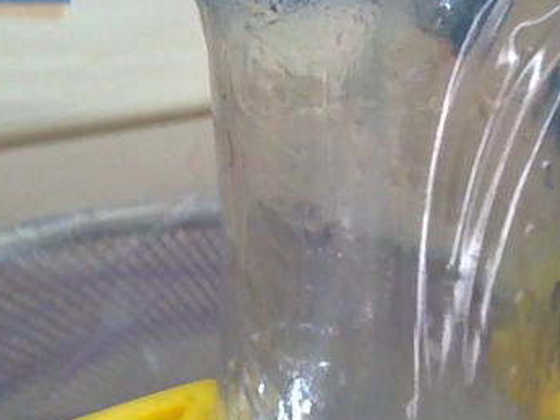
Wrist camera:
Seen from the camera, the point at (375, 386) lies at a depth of 7cm.
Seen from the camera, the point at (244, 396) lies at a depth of 7cm.
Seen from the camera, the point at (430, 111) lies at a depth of 7cm.
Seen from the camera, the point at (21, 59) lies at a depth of 55cm.
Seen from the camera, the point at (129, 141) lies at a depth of 63cm.
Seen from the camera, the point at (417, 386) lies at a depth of 7cm.
